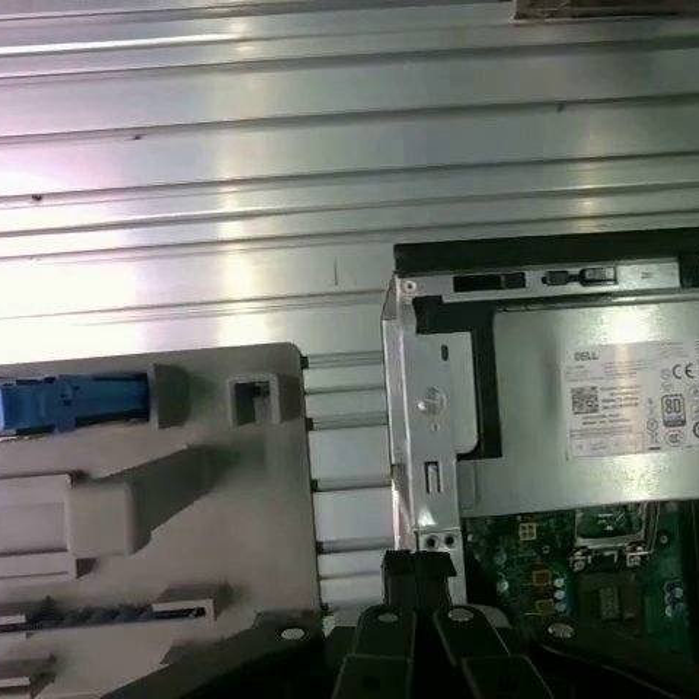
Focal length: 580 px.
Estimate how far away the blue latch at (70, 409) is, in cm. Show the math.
Physical span ≈ 2.4 cm
Edges: (70, 374), (71, 430)
Span in pixels = √((71 − 70)² + (430 − 374)²) = 56 px
Distance = focal length × physical span / span in pixels = 580 × 2.4 / 56 = 24.9 cm
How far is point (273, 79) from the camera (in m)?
0.383
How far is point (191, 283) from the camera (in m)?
0.376
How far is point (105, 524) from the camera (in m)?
0.224
